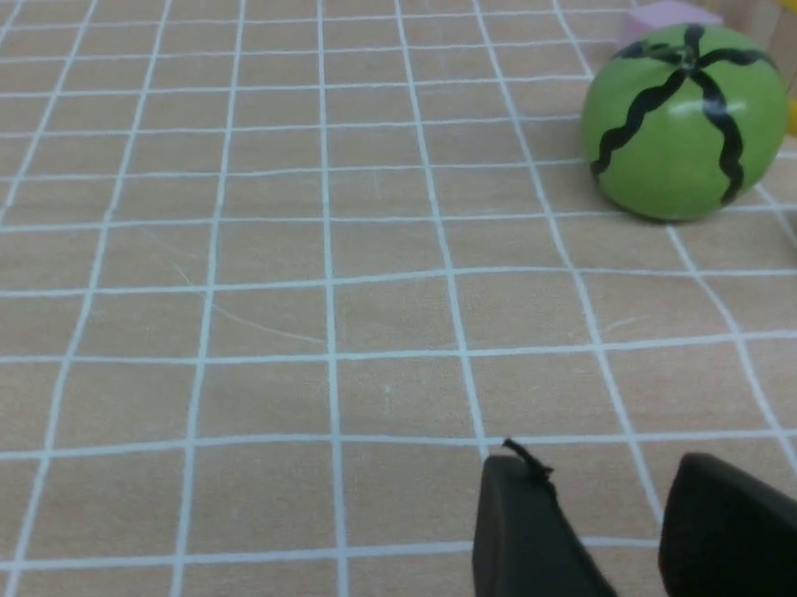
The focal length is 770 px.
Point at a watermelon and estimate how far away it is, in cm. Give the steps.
Pixel: (684, 118)
Edges: (639, 41), (729, 202)
Size in the image = sqrt((729 - 639)**2 + (202 - 41)**2) = 184 px
Physical size ~ 7.1 cm
Distance from the camera = focal length * physical size / size in the image = 770 * 7.1 / 184 = 29.7 cm
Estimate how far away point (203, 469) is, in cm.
24.8
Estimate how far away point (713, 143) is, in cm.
28.6
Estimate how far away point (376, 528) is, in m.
0.232
